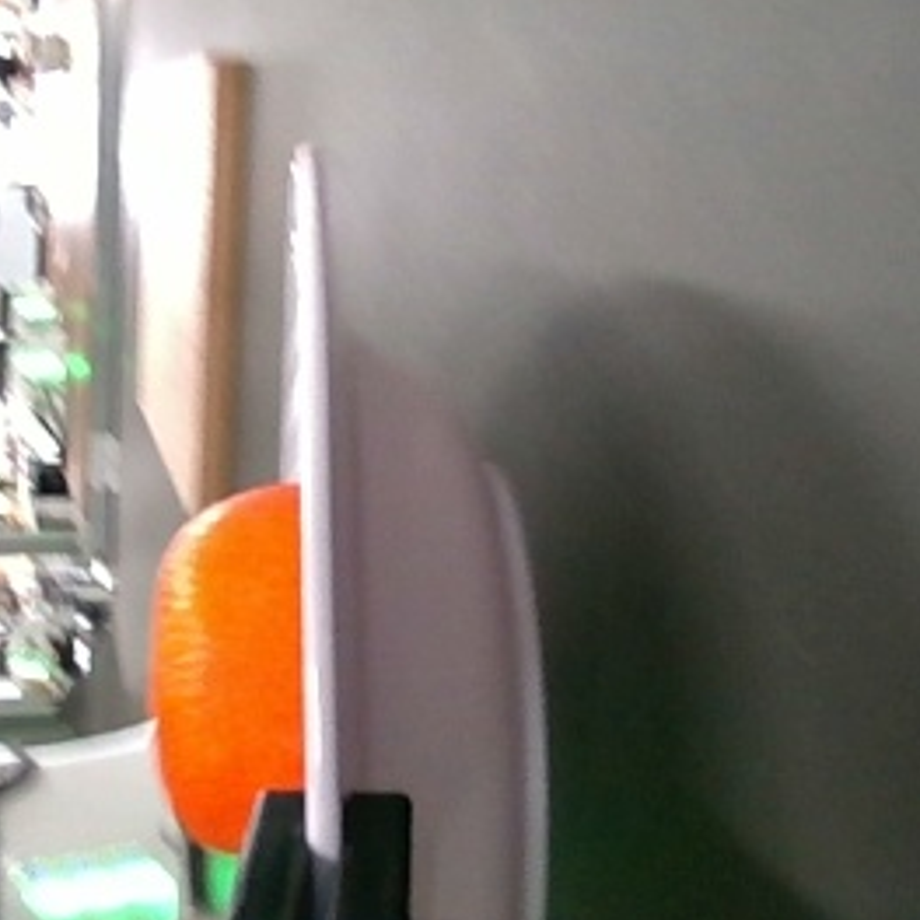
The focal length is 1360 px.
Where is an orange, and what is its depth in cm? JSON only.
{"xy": [225, 599], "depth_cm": 21.8}
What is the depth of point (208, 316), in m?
0.681
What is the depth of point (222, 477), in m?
0.687
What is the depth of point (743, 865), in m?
0.203
